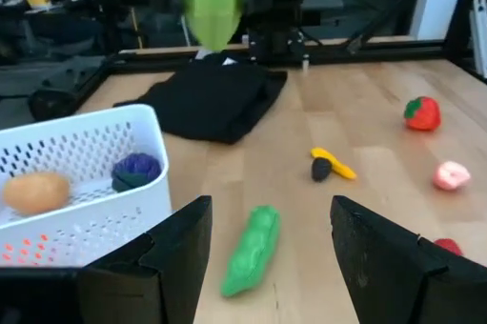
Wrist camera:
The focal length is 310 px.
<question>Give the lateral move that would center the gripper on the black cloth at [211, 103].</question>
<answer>left by 6.4 cm</answer>
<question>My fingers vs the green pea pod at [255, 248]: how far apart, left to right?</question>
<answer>left by 0.2 cm</answer>
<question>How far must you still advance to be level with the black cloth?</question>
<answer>about 38.3 cm</answer>
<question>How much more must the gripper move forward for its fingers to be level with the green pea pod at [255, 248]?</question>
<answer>about 10.9 cm</answer>
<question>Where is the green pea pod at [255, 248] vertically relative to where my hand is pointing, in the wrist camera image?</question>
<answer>down by 9.7 cm</answer>
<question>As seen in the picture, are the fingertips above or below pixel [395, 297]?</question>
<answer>above</answer>
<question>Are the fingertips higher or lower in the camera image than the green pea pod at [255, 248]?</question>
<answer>higher</answer>
